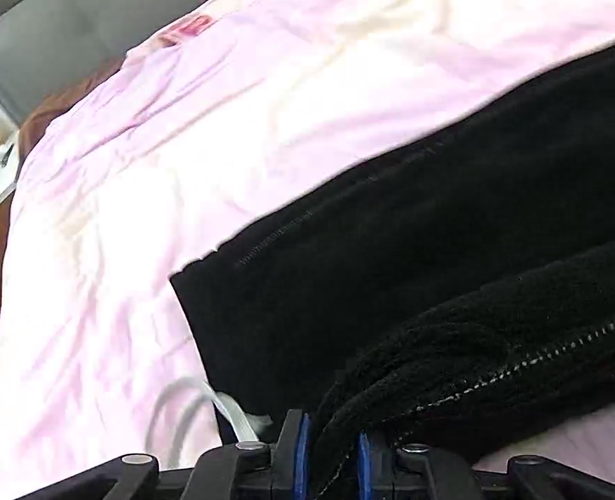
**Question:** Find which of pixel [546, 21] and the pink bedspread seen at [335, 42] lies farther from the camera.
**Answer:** pink bedspread seen at [335, 42]

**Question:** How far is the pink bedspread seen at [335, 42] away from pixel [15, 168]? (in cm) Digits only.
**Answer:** 89.4

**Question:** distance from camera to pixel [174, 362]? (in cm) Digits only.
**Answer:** 47.0

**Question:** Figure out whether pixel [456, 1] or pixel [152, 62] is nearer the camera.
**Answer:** pixel [456, 1]

